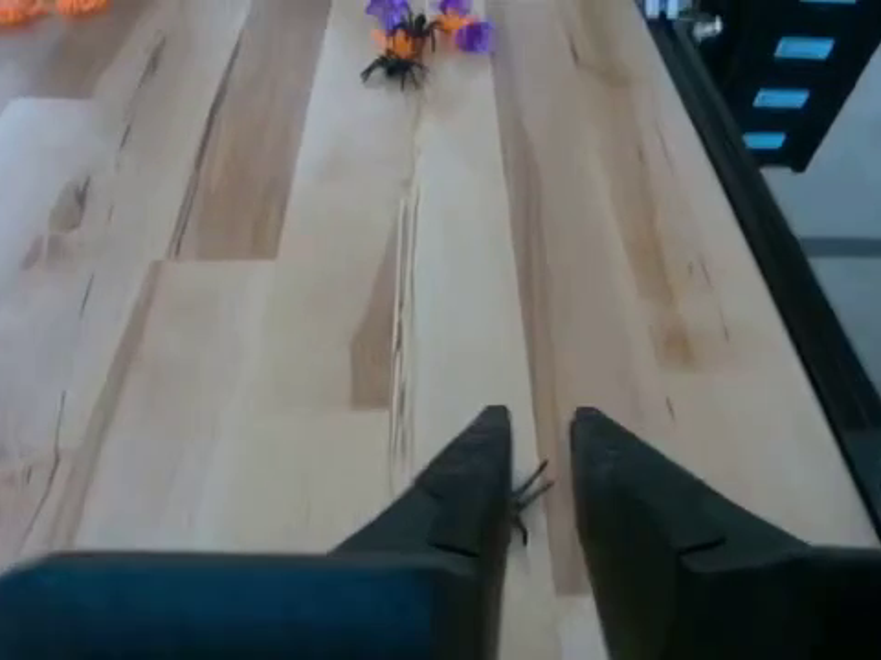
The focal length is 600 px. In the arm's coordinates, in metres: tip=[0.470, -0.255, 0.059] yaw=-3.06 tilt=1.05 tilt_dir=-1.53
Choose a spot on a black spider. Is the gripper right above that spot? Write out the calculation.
Black spider: pixel (527, 495)
Where the gripper would land: (514, 561)
Error right in the picture ≈ 0.005 m
Error up in the picture ≈ 0.019 m
Picture right, in the arm's axes = (cos(yaw), sin(yaw)) = (cos(-3.06), sin(-3.06)) = (-0.997, -0.082)
Picture up, in the arm's axes = (-sin(yaw), cos(yaw)) = (0.082, -0.997)
Move = error right × picture right + error up × picture up = 0.005 × (-0.997, -0.082) + 0.019 × (0.082, -0.997) = (-0.003, -0.019) m
Target = tip + move = (0.470, -0.255) + (-0.003, -0.019) = (0.467, -0.274) m
Length of the move = √((-0.003)² + (-0.019)²) = 0.019 m
Lined up (within 0.02 m)? 0.019 < 0.02, so yes
